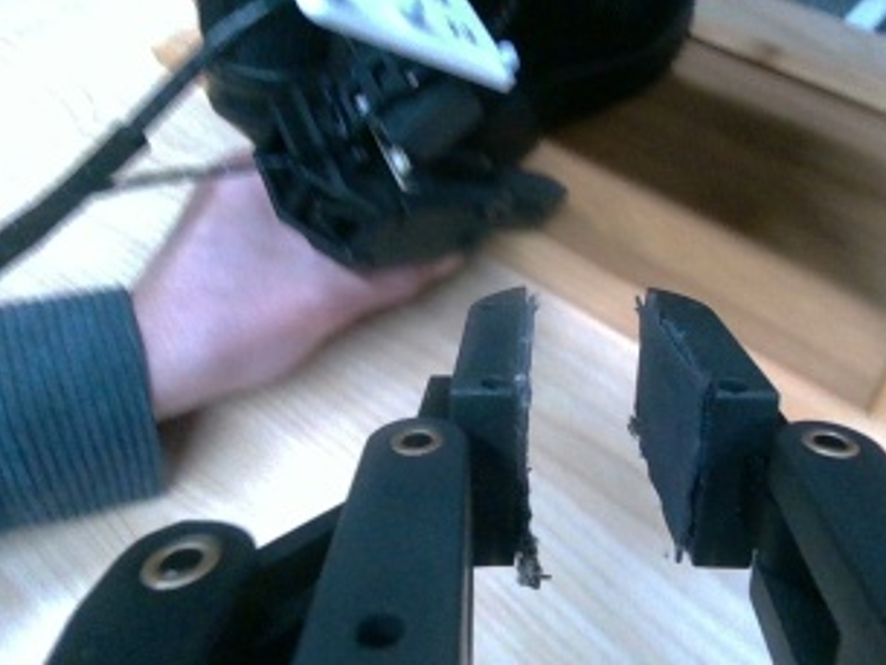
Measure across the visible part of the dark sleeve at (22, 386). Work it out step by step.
Real span ≈ 7.4 cm
Edges: (14, 307), (36, 520)
Span in pixels = √((36 - 14)² + (520 - 307)²) = 214 px
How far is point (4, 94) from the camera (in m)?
0.38
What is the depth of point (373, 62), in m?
0.20
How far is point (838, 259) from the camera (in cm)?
30.4
